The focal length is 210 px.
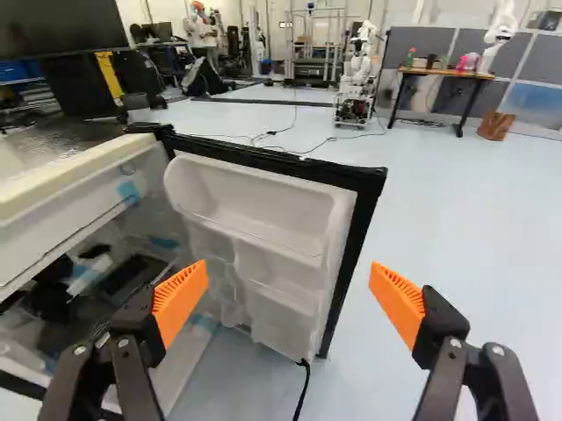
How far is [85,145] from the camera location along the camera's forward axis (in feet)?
1.302

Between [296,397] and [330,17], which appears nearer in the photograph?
[296,397]

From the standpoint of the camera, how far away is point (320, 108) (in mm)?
4150

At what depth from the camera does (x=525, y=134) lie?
2886 millimetres

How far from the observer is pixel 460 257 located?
4.081 feet

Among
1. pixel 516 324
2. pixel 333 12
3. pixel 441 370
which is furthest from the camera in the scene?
pixel 333 12

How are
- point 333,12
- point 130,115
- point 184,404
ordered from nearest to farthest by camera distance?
point 184,404
point 130,115
point 333,12

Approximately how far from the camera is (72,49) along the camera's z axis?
2.357 meters

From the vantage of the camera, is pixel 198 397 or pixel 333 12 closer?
pixel 198 397

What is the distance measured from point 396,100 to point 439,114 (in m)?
0.719

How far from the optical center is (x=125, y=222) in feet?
2.374

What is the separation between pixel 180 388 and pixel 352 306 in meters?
0.742

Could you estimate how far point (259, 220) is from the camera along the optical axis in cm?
46.8

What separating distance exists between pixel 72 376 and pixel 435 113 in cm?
425.1

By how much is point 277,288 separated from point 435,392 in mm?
492

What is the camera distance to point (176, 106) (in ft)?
14.380

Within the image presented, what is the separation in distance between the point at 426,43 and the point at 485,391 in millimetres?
4019

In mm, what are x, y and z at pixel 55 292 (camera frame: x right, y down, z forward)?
(-651, 200, 561)

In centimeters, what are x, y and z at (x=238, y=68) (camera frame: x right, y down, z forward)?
(-185.8, -547.7, 746.7)

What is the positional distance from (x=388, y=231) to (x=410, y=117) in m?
2.910

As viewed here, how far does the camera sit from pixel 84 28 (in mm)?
2292

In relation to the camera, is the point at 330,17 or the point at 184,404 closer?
the point at 184,404

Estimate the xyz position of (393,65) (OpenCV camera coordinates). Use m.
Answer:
(1.516, -2.273, 3.012)
